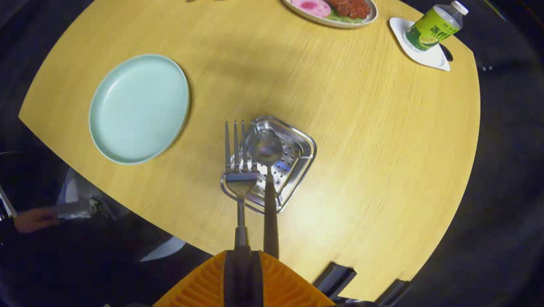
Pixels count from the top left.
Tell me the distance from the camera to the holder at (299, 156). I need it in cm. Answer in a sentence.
Relative to the camera, the holder at (299, 156) sits at a depth of 31.5 centimetres.
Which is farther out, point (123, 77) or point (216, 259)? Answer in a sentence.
In this photo, of point (123, 77) and point (216, 259), the more distant one is point (123, 77).
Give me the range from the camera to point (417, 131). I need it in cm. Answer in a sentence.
The distance from the camera to point (417, 131) is 31.5 centimetres.
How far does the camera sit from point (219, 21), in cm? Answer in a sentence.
The distance between the lens and point (219, 21) is 33.8 centimetres.
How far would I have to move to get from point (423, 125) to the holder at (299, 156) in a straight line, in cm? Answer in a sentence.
From point (423, 125) to the holder at (299, 156) it is 23.7 centimetres.
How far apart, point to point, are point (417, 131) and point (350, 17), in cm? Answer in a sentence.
The vector from point (417, 131) to point (350, 17) has a length of 25.9 centimetres.
